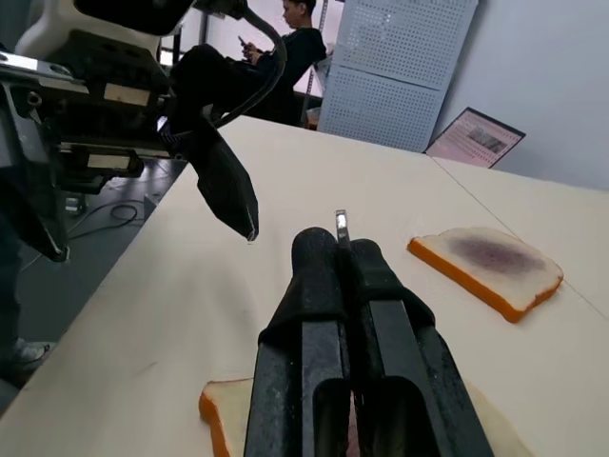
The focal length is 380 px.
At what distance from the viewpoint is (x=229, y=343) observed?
8.15 inches

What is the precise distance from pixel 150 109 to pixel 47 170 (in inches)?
2.48

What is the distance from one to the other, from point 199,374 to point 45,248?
9.6 centimetres

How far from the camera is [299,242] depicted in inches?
3.78

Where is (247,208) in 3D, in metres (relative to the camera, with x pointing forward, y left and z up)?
(0.174, 0.024, 0.010)

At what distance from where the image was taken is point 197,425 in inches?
6.40

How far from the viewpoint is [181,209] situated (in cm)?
32.7

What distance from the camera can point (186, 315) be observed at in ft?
0.716

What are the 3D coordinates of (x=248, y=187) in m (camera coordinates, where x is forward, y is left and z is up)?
(0.181, 0.024, 0.020)

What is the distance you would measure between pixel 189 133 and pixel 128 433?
141 mm

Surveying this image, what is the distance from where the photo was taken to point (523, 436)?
193 millimetres

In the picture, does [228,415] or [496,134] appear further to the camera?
[496,134]

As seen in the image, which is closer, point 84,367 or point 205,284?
point 84,367

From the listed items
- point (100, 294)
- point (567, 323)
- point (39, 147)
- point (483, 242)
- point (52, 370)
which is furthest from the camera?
point (483, 242)

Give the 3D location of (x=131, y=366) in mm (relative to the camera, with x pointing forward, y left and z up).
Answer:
(182, 81, -67)

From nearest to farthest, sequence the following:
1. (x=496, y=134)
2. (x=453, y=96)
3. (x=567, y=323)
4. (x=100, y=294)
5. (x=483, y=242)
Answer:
(x=100, y=294) < (x=567, y=323) < (x=483, y=242) < (x=496, y=134) < (x=453, y=96)

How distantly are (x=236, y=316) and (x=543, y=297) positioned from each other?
26.1cm

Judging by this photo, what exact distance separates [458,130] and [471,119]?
49mm

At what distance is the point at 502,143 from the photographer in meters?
0.965

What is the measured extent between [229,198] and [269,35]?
0.101 m

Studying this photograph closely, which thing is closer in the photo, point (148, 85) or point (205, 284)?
point (148, 85)

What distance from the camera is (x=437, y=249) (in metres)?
0.338

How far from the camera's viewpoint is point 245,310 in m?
0.232
